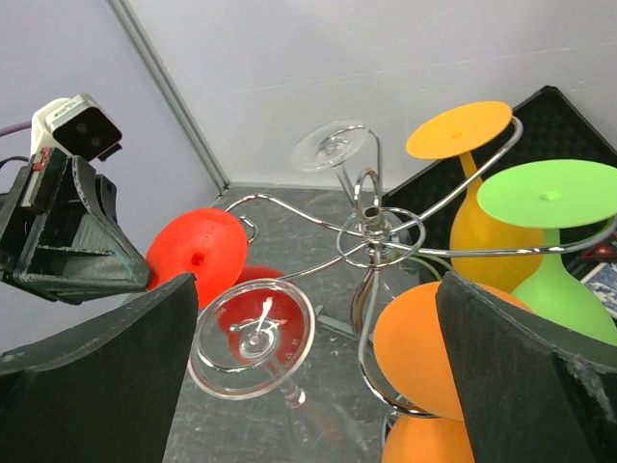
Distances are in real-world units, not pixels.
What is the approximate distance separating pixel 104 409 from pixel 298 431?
1.623ft

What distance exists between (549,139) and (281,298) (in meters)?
0.523

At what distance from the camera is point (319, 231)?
0.824 metres

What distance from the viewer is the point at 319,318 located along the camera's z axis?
62.5cm

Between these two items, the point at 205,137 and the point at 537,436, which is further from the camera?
the point at 205,137

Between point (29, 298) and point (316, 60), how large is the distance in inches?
27.91

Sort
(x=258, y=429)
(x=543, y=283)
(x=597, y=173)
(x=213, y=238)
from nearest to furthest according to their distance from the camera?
(x=597, y=173) < (x=543, y=283) < (x=213, y=238) < (x=258, y=429)

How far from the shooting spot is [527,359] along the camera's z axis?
3.24 inches

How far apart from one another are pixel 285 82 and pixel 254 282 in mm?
667

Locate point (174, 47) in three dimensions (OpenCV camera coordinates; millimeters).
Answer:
(-291, -399, 910)

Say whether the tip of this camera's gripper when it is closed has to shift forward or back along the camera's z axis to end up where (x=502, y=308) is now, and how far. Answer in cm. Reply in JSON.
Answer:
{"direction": "back", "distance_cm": 4.6}

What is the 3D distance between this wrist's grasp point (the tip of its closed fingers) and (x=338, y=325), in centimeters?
47.3

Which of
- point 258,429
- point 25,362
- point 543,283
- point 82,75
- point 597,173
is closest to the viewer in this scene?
point 25,362

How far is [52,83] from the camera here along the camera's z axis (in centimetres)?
80.8

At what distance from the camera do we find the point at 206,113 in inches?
39.56

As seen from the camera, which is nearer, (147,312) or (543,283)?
(147,312)

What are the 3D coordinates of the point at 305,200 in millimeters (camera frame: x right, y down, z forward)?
(-7, -70, 932)

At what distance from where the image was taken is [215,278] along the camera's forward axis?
0.889 feet

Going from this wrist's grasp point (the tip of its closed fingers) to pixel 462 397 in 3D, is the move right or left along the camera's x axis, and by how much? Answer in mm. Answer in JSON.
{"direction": "right", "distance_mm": 43}

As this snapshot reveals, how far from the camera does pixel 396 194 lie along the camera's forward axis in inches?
20.56

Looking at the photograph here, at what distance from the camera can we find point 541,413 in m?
0.078

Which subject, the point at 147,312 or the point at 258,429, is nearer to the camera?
the point at 147,312

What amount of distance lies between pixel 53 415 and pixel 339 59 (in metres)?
0.752

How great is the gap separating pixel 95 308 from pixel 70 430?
0.940 metres

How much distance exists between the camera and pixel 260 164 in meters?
1.037

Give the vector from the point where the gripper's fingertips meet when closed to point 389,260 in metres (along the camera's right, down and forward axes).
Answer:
(0.049, 0.001, 0.114)

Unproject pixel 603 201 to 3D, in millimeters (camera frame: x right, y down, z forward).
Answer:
(144, -15, 197)
